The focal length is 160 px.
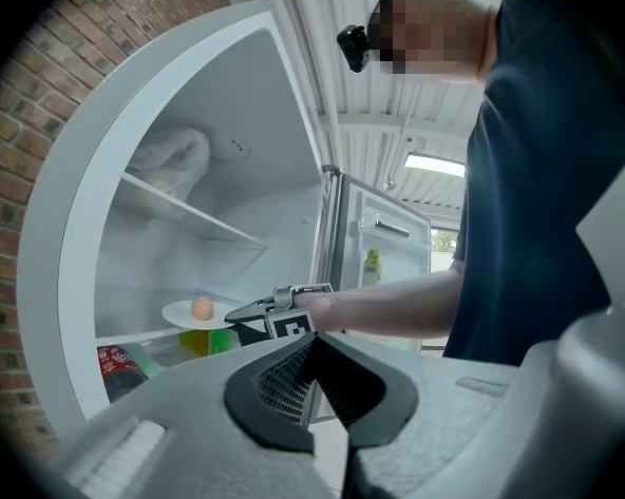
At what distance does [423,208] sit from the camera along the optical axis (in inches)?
105.81

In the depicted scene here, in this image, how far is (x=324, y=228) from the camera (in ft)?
1.524

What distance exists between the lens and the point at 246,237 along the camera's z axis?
38.6 centimetres

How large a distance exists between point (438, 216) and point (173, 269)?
12.158ft

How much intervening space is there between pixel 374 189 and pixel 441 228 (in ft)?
10.295

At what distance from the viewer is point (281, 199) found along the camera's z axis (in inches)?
19.93

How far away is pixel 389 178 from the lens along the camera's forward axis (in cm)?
232.2

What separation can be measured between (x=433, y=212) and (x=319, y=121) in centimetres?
269.3

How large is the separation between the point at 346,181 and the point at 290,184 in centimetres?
17.7

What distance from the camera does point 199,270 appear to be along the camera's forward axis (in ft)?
1.709

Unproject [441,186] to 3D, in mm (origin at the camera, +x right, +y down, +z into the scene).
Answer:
(2138, -1085, 2111)

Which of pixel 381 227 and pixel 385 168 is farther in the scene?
pixel 385 168

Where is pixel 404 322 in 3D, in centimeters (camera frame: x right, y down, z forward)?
(12.2, 9.7, 18.1)

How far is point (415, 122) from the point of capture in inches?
48.38

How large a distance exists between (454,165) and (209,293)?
226.3 centimetres

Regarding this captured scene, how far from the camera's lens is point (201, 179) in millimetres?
473

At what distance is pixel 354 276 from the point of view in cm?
42.4

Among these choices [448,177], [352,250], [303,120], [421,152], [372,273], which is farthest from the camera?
[448,177]

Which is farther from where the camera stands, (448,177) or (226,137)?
(448,177)

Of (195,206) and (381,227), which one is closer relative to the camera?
(381,227)

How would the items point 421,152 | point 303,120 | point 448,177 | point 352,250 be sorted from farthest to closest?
point 448,177 > point 421,152 > point 352,250 > point 303,120

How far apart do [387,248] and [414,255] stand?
151 mm

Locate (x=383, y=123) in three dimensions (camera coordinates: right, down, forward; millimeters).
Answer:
(702, -1282, 1294)
